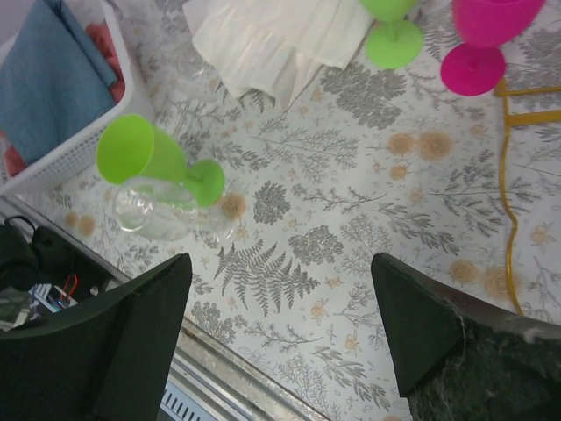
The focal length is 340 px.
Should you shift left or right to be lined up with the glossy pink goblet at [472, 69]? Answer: right
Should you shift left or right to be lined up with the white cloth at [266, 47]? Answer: left
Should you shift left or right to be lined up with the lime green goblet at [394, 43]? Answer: right
